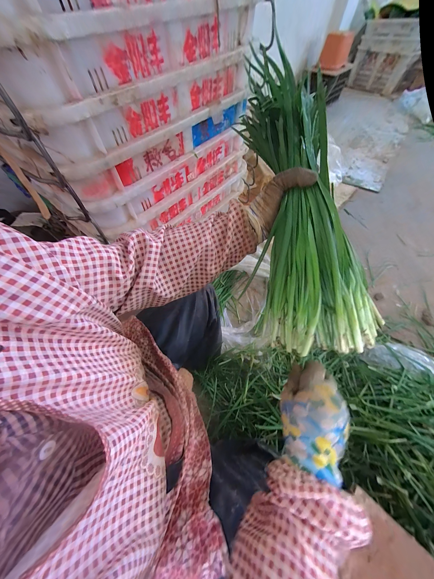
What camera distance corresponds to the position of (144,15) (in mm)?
306

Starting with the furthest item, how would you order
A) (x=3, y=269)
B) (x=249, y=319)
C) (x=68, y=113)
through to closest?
(x=249, y=319)
(x=68, y=113)
(x=3, y=269)

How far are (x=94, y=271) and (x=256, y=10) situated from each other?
0.735 metres

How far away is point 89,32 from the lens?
11.03 inches

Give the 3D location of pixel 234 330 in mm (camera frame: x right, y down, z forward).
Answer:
(75, 177, 816)

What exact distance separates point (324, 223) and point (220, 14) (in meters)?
0.538

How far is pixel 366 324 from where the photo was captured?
0.847ft

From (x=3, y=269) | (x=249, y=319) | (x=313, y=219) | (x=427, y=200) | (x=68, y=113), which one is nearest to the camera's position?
(x=3, y=269)

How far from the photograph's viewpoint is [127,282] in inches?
10.01

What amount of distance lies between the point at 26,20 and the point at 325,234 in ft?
1.515

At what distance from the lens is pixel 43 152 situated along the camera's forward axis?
1.010 ft

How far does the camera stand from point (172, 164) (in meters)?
0.510

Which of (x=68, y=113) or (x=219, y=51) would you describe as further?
(x=219, y=51)

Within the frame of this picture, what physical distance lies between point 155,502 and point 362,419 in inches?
23.83

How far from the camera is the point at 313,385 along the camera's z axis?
0.240m

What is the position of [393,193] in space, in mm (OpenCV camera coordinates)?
(1156, -625, 1250)

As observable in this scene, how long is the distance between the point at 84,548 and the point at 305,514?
0.636ft

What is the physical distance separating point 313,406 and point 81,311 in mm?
284

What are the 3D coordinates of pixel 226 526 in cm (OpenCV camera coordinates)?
(1.3, 33.8, 27.3)

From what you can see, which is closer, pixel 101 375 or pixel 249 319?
pixel 101 375

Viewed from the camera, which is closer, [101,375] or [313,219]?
[101,375]

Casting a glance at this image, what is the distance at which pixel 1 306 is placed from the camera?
0.456 ft

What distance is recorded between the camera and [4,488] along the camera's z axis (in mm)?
114
